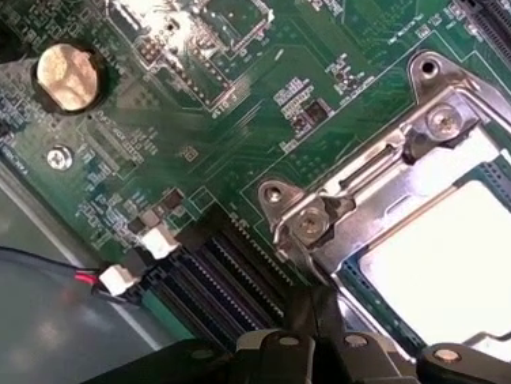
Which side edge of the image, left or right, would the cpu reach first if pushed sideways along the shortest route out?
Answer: right
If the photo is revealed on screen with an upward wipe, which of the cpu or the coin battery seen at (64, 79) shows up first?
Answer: the cpu
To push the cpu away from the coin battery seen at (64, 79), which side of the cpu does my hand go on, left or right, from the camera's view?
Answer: left
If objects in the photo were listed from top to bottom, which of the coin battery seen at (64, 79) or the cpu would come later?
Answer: the cpu
